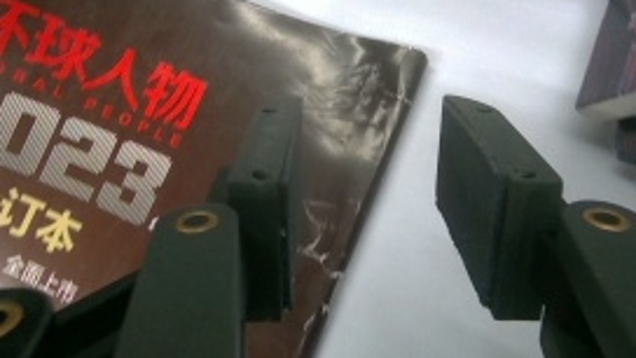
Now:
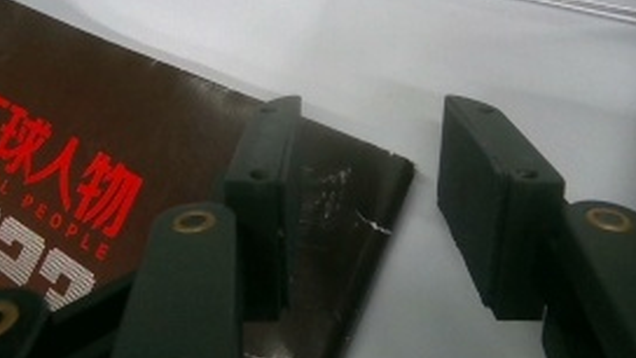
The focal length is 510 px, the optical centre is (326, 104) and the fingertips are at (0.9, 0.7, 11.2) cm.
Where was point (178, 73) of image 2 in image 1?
out of view
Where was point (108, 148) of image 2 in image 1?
[169, 58]
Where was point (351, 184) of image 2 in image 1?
[379, 74]
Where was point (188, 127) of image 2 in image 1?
[243, 42]
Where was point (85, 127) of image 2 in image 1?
[139, 39]
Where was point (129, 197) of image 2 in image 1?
[196, 97]
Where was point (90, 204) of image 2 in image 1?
[158, 104]
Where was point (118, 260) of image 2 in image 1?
[189, 147]
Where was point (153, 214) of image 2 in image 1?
[220, 110]
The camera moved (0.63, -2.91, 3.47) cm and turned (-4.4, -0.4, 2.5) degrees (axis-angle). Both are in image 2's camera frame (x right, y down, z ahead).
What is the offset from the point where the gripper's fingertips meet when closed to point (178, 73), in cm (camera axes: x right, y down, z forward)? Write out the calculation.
In image 1: out of view, so can't triangulate
Depth ≈ 11.7 cm
Right of the camera = (x − centre x) × depth ÷ focal length = (178 − 326) × 11.7 ÷ 510 = -3.4 cm
Down from the camera = (y − centre y) × depth ÷ focal length = (73 − 104) × 11.7 ÷ 510 = -0.7 cm
From the fingertips = (right, down, depth) − fingertips = (-3.4, -0.7, 11.7) − (0.9, 0.7, 11.2) = (-4.3, -1.4, 0.5) cm
Between the fingers? maybe
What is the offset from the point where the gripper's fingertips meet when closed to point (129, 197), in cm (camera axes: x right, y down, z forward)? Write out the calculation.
In image 1: (196, 97)
Lens distortion: small
Corrected for the turn = (196, 97) rotated by (4.4, 0.4, -2.5) degrees = (198, 63)
Parallax in y = 63 − 197 = -134 px
Pixels from centre = 63 − 104 = -41 px
Depth = (focal length × move down − pixels from centre × move ahead) ÷ parallax = (510 × (-2.91) − (-41) × 3.47) ÷ (-134) = (-1484.1 − (-142.27)) ÷ (-134) = -1341.83 ÷ (-134) = 10.0 cm
Right of the camera = (x − centre x) × depth ÷ focal length = (129 − 326) × 10.0 ÷ 510 = -3.9 cm
Down from the camera = (y − centre y) × depth ÷ focal length = (197 − 104) × 10.0 ÷ 510 = 1.8 cm
From the fingertips = (right, down, depth) − fingertips = (-3.9, 1.8, 10.0) − (0.9, 0.7, 11.2) = (-4.8, 1.1, -1.2) cm
Between the fingers? maybe
